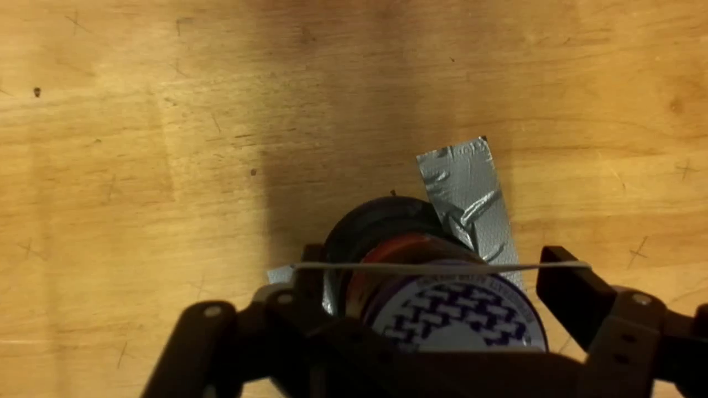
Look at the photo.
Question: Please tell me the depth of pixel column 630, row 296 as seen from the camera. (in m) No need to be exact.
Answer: Around 0.12m

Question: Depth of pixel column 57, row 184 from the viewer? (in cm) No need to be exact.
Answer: Around 26cm

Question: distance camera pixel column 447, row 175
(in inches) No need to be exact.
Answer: Around 10in

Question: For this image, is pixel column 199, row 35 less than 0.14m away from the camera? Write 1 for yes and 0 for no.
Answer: 0

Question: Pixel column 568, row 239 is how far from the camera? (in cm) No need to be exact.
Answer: Around 27cm

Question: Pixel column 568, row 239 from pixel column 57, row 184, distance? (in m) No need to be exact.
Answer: Around 0.33m

